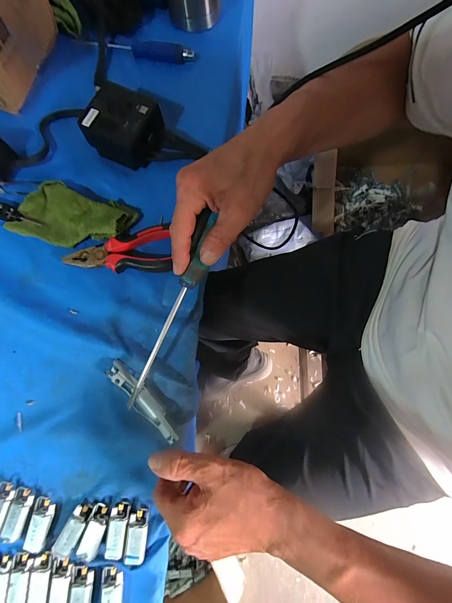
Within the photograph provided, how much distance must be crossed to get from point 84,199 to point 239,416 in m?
0.82

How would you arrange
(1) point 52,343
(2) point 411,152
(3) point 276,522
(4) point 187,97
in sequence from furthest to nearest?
(2) point 411,152
(4) point 187,97
(1) point 52,343
(3) point 276,522

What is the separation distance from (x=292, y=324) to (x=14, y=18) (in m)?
0.55

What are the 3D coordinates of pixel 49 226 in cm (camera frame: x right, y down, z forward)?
(-22.6, -9.7, 35.6)

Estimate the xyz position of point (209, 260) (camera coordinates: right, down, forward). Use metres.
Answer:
(-0.016, -0.039, 0.264)

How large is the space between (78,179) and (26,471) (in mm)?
358

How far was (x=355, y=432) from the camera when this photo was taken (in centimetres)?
40.4

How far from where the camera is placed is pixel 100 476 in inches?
11.90

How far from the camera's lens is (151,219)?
36.3 centimetres

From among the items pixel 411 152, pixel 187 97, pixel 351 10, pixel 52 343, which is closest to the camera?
pixel 52 343

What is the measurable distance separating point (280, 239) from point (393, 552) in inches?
35.80

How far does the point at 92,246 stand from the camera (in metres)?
0.35

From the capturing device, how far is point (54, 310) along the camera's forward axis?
338mm

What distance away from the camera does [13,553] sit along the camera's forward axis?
0.28 m

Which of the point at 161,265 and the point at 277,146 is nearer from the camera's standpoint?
the point at 277,146

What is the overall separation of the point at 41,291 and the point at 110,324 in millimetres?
99

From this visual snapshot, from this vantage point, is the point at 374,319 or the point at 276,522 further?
the point at 374,319

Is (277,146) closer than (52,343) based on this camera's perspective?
Yes

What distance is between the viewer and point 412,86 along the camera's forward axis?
277 mm

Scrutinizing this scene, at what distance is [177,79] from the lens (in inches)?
16.66

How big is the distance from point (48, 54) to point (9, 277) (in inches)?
13.47

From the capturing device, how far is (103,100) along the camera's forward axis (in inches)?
13.41

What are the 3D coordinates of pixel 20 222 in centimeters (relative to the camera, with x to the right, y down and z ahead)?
(-26.6, -10.2, 36.0)
